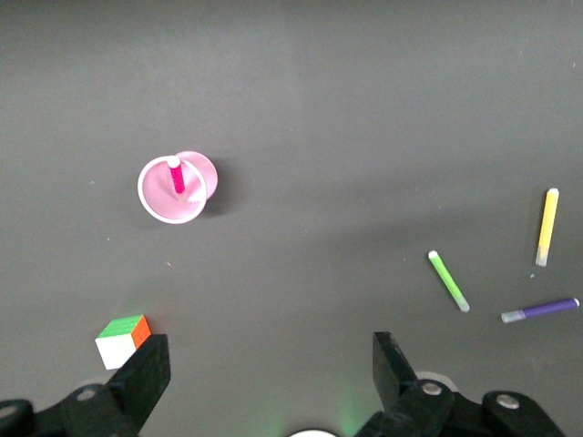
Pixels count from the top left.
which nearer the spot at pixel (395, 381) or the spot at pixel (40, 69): the spot at pixel (395, 381)
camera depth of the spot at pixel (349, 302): 62.3 cm
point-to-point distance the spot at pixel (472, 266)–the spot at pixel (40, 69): 74.2 cm
